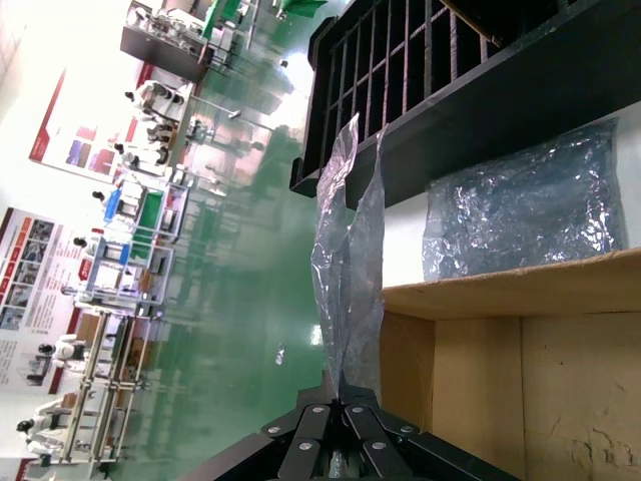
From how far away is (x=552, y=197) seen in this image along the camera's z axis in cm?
41.5

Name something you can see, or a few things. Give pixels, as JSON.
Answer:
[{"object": "packaging", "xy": [348, 251]}]

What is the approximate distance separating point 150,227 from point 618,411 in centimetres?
670.6

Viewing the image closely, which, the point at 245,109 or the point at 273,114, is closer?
the point at 273,114

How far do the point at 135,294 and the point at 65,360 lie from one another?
58.42 inches

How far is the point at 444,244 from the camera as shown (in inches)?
20.15

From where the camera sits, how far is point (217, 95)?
6.731m

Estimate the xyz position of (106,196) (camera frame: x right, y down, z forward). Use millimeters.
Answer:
(-3679, -726, 6801)

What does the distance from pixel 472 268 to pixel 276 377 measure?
2381 millimetres

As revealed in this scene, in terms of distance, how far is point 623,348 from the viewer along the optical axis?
339mm

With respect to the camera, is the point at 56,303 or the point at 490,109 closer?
the point at 490,109

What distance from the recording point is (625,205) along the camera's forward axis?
362 millimetres

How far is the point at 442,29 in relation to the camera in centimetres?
52.0

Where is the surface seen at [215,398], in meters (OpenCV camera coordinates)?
(-0.903, 1.412, 3.461)

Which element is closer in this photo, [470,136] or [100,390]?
[470,136]

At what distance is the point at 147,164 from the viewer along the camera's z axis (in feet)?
21.351

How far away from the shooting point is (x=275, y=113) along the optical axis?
4.064m

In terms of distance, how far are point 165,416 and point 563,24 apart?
5309mm
